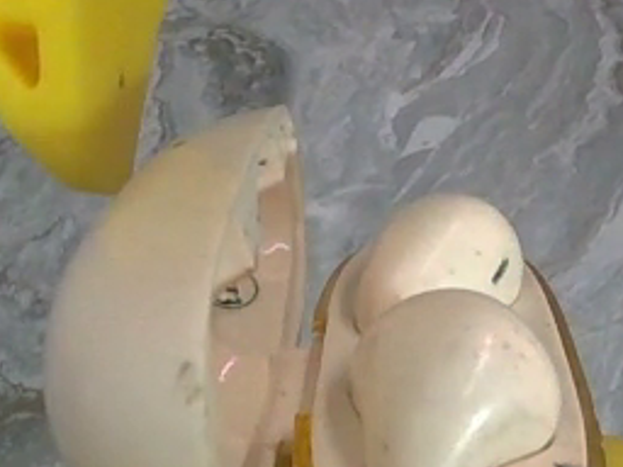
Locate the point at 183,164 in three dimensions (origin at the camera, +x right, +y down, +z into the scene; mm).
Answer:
(-10, -5, 76)

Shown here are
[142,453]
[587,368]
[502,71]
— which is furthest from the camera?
[502,71]

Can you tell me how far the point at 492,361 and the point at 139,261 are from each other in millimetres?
24

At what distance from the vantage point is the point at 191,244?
0.214ft

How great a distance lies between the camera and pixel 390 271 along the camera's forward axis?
0.084 metres

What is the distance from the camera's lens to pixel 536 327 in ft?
0.267

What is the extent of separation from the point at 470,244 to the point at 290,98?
0.438 m

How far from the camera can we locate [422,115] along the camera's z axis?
0.484 meters

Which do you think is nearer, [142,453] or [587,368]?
[142,453]

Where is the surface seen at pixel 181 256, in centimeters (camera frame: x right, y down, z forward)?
(-0.8, 0.1, 6.4)

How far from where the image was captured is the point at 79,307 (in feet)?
0.206

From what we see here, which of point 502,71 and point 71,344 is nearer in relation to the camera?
point 71,344

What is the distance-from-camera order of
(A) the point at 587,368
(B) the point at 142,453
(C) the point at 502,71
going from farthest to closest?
(C) the point at 502,71
(A) the point at 587,368
(B) the point at 142,453

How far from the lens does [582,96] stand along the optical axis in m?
0.469

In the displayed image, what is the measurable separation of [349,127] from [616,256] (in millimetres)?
158

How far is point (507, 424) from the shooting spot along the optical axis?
0.210 feet

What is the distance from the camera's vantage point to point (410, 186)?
1.482 feet

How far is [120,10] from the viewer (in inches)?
3.71

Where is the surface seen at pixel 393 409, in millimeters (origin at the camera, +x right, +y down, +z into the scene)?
(6, 12, 65)

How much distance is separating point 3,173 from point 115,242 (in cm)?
48.2

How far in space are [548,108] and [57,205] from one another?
0.252 m

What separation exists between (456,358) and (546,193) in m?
0.379

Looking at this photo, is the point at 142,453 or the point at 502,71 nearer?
the point at 142,453
